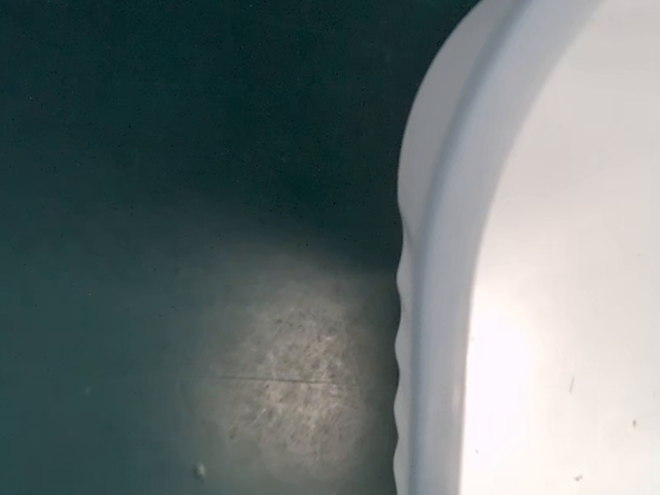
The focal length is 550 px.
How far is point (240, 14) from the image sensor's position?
0.374 feet

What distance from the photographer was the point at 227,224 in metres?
0.131

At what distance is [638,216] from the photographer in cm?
12.5

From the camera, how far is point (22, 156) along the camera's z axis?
0.125 metres

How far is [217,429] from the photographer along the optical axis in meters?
0.152

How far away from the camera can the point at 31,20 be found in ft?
0.378

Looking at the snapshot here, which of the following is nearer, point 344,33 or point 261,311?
point 344,33

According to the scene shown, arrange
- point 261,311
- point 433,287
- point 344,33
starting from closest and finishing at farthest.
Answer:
point 433,287 → point 344,33 → point 261,311

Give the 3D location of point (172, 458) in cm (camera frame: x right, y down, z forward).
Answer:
(-3.9, 5.2, 15.6)

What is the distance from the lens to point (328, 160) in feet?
0.411

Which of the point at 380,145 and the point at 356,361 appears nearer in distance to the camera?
the point at 380,145

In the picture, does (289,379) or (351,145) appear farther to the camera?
(289,379)

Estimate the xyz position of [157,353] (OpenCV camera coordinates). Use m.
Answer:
(-0.040, 0.024, 0.143)

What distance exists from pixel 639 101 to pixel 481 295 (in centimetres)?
5.6

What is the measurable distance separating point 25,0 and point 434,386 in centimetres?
10.1

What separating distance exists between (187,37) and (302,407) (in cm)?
8.9

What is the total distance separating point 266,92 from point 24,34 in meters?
0.044

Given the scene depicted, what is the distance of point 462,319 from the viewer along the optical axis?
0.220 feet

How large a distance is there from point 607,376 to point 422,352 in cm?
10.2

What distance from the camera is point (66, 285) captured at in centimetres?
13.6

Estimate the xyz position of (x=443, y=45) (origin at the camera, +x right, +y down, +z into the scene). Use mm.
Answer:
(25, -40, 115)

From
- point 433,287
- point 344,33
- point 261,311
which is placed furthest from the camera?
point 261,311

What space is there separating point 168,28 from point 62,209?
0.043 m
